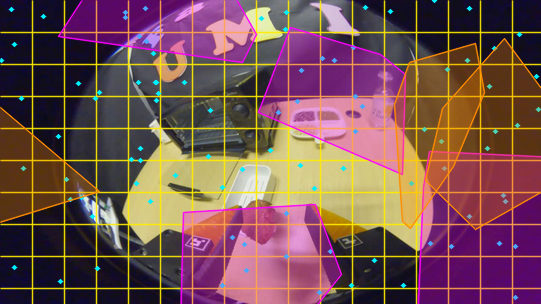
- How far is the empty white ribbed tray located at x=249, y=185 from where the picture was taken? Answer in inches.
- 11.1 inches
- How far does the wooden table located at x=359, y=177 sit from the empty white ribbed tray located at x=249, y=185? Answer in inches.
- 9.3 inches
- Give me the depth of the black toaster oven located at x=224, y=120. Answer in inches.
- 17.7 inches
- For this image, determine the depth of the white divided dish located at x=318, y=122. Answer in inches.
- 14.2 inches
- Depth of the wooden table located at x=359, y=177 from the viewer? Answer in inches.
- 9.5 inches
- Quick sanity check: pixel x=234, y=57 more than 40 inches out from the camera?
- Nope
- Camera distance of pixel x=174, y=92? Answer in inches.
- 23.8 inches
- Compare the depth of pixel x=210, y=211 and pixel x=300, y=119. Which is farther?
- Pixel x=300, y=119
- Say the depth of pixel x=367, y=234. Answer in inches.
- 2.4 inches
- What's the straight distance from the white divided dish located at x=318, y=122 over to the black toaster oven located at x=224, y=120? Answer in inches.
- 12.4 inches
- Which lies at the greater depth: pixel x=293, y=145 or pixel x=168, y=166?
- Pixel x=168, y=166
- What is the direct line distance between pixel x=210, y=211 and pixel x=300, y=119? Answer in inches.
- 14.7 inches
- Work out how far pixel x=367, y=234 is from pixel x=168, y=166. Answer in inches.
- 24.3 inches
